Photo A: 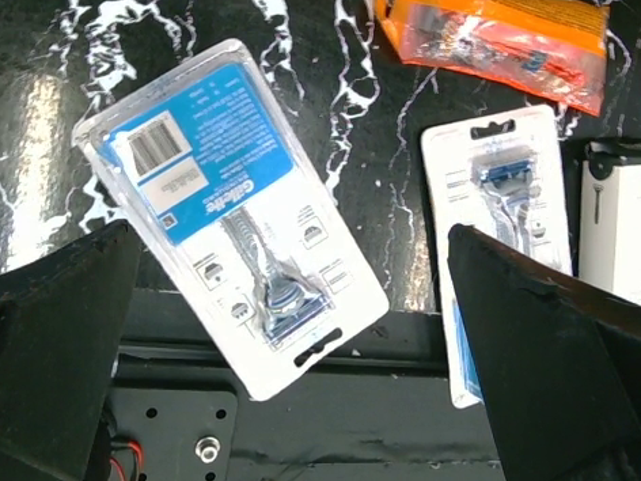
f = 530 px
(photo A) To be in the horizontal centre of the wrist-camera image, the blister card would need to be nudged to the right.
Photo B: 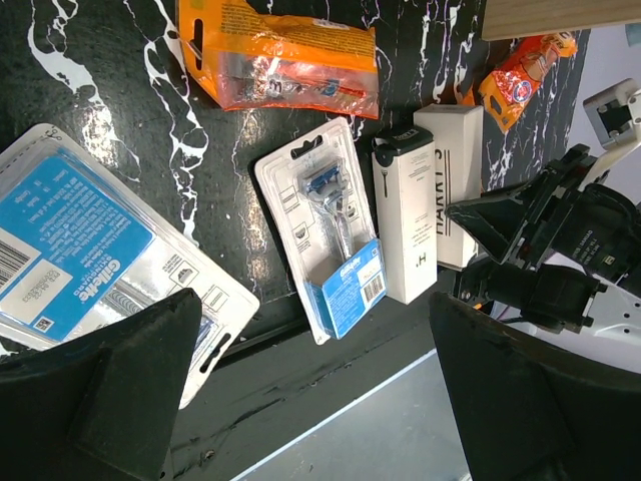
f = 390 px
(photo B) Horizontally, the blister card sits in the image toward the left.
